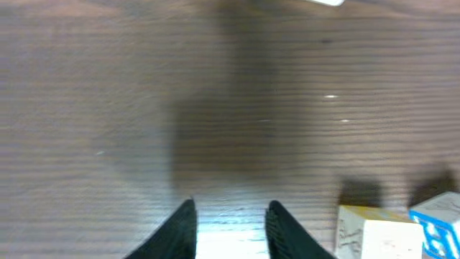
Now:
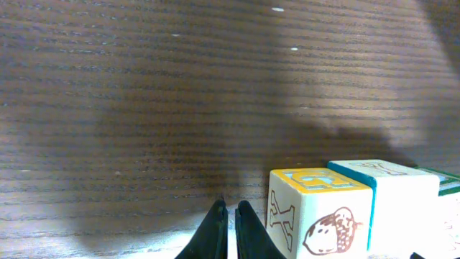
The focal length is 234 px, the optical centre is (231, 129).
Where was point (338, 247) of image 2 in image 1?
out of view
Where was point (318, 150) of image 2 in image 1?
[372, 192]
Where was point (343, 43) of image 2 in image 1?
[381, 112]
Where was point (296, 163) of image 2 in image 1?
[355, 202]
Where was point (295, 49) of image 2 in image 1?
[345, 120]
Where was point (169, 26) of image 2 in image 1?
[261, 115]
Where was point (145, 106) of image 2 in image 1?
[249, 166]
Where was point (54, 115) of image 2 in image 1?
[197, 175]
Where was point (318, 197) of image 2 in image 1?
[375, 226]
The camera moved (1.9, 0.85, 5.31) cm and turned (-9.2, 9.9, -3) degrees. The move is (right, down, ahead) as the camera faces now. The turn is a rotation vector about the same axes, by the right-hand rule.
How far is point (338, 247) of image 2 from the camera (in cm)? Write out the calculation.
Same point in image 1: out of view, so can't triangulate
Depth by eye ~ 8.3 cm
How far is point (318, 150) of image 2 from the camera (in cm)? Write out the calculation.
Same point in image 1: (372, 192)
Lens distortion: small
Without the rotation = (372, 192) rotated by (9.2, -9.9, 3) degrees = (316, 155)
Shift in y = 155 - 150 = 5 px, too small to triangulate
Depth by eye ~ 11.2 cm
